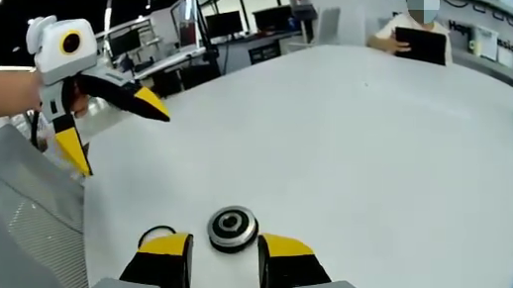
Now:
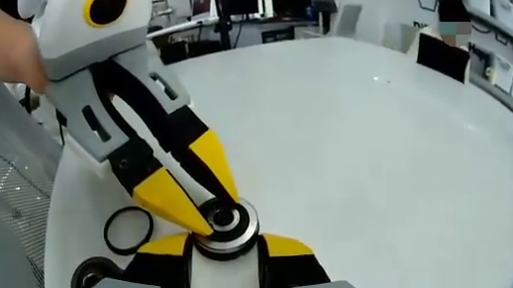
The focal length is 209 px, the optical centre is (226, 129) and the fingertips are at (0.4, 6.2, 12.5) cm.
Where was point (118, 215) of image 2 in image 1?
[147, 234]
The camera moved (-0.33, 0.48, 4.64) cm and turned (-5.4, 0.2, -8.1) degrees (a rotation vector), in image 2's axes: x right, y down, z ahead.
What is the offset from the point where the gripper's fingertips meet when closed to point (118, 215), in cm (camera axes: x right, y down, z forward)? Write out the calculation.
In image 1: (147, 234)
Lens distortion: too large to triangulate
Depth ≈ 14.8 cm
Right of the camera ≈ -9.0 cm
Down from the camera ≈ 7.2 cm
From the fingertips = (right, down, depth) − fingertips = (-9.0, 7.2, 14.8) − (0.4, 6.2, 12.5) = (-9.4, 1.0, 2.3) cm
Between the fingers? no
